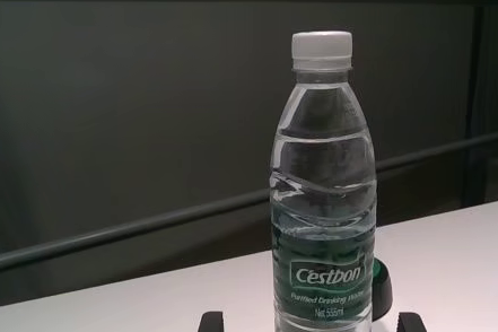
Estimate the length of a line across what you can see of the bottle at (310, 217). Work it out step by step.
Real size ≈ 6.1 cm
Edges: (271, 217), (375, 217)
Size in the image = 375 - 271 = 104 px
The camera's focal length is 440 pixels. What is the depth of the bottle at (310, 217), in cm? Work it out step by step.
Depth = focal length × real size / size in the image = 440 × 6.1 / 104 = 25.8 cm
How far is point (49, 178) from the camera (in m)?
0.770
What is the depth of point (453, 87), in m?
1.270
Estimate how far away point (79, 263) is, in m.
0.847
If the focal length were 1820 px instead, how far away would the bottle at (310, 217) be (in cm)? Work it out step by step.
Depth = focal length × real size / size in the image = 1820 × 6.1 / 104 = 106.8 cm
